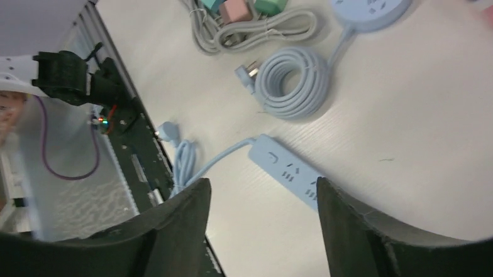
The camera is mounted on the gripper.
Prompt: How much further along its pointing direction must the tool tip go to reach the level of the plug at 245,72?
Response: 0.283 metres.

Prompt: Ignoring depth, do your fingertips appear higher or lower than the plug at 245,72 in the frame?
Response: Lower.

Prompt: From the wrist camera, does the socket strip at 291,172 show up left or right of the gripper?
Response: Right.

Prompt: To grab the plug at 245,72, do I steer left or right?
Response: Left.

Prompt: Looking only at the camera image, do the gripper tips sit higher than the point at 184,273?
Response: Yes.

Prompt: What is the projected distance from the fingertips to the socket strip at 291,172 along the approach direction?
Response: 0.134 metres.

